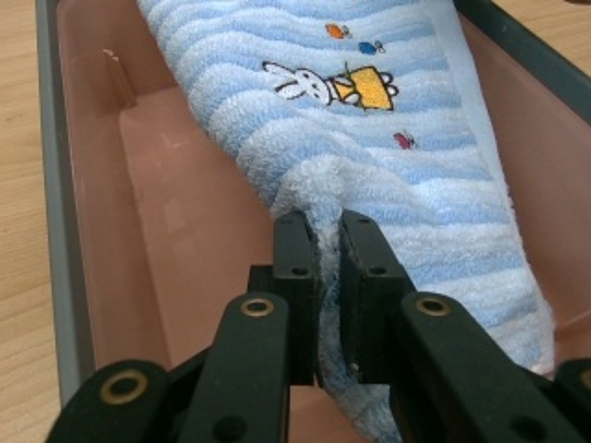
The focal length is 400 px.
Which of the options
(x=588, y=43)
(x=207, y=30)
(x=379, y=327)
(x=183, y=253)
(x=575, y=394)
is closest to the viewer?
(x=575, y=394)

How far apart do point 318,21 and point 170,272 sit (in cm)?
13.6

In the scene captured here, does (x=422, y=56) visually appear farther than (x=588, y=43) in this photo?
No

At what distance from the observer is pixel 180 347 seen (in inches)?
7.01

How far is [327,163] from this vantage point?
11.4 centimetres

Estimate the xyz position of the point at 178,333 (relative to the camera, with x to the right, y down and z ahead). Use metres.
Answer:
(-0.054, 0.051, 0.182)

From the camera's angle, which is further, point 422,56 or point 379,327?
point 422,56

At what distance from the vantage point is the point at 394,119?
166 mm

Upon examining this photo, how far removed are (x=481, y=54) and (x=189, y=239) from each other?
16.9cm

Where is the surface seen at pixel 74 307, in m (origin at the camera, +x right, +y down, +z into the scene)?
(-0.056, 0.022, 0.098)

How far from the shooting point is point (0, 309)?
187 mm

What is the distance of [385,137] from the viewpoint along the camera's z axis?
0.524 feet

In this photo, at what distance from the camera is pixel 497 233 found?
6.00 inches

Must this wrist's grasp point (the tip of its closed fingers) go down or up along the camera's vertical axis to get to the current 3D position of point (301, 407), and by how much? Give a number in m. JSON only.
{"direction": "down", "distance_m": 0.069}

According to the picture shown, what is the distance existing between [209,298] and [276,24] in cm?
12.5

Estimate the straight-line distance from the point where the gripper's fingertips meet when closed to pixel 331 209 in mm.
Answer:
12

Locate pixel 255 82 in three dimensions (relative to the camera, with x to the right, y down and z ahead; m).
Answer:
(-0.013, -0.046, 0.132)

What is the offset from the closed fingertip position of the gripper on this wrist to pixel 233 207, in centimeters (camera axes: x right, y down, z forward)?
(-4.0, -1.5, 10.8)

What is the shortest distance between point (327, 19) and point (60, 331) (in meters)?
0.16

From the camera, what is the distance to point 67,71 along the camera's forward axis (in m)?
0.17

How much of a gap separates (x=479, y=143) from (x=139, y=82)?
209mm

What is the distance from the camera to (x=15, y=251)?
0.672 feet

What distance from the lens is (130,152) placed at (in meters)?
0.24

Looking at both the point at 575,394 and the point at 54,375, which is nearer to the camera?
the point at 575,394

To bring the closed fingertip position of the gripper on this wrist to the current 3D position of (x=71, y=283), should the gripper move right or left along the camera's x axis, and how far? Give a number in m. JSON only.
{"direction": "left", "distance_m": 0.063}

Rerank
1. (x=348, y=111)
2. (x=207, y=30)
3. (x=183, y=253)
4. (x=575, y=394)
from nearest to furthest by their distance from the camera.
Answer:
(x=575, y=394)
(x=207, y=30)
(x=348, y=111)
(x=183, y=253)

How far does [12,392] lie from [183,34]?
16.5 cm
